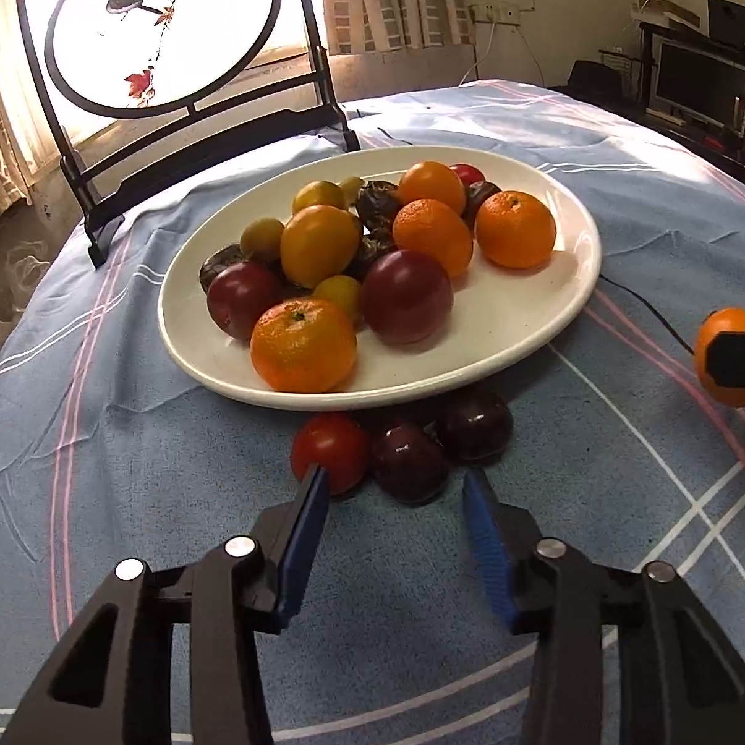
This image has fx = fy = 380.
(1) How wide should I open the fingers to get around the dark plum in meters?
Solution: ~0.031 meters
(2) Distance from camera: which is greater, the red tomato or the blue striped cloth?
Solution: The blue striped cloth
(3) When you look at this photo, can you tell me which of the two, the dark plum or the mandarin, is positioned farther away from the camera that took it?
Solution: The mandarin
(4) How much distance lies between the dark plum seen at (410, 462) and the mandarin seen at (514, 229), point to point in meters?
Solution: ~0.128 meters
